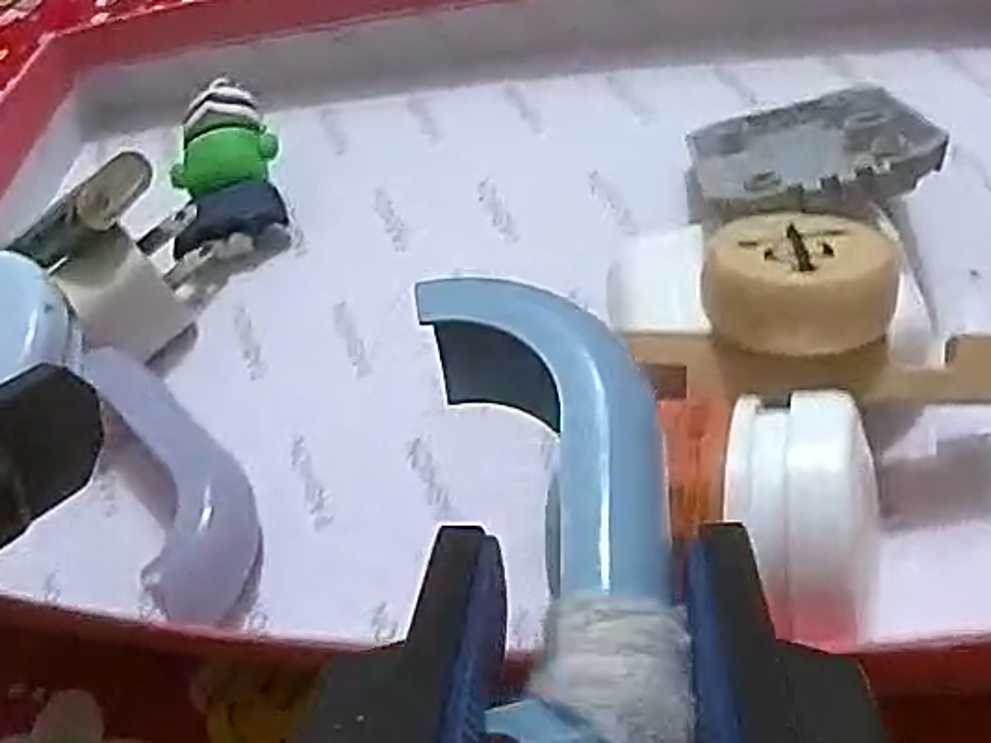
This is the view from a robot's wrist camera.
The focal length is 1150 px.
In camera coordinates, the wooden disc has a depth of 170 mm.
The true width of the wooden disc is 30 mm.
